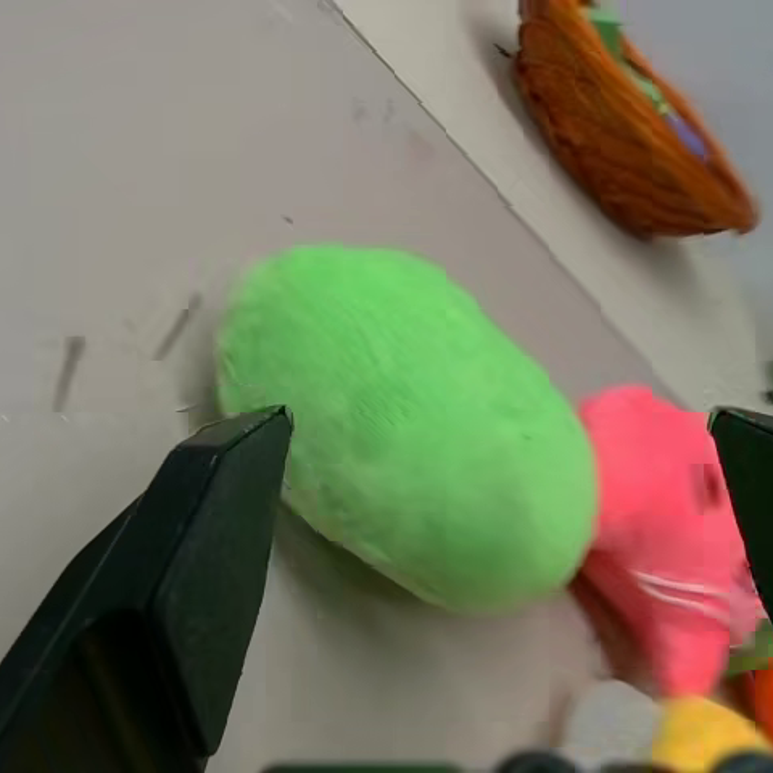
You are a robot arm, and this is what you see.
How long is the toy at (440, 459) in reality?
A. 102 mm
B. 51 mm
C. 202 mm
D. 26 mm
A
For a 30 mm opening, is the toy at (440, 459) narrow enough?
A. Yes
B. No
B
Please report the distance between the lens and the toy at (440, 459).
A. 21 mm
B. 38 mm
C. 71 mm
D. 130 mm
D
